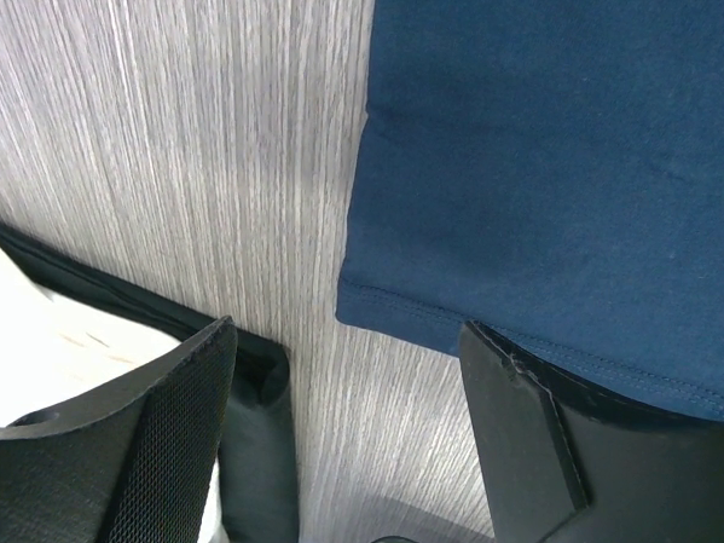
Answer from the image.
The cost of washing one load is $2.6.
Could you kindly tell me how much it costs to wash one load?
$2.6
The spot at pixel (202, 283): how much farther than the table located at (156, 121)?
approximately 0.050 m
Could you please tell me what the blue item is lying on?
A grey wood-grain surface
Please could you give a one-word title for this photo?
Laundry
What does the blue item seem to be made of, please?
Fabric
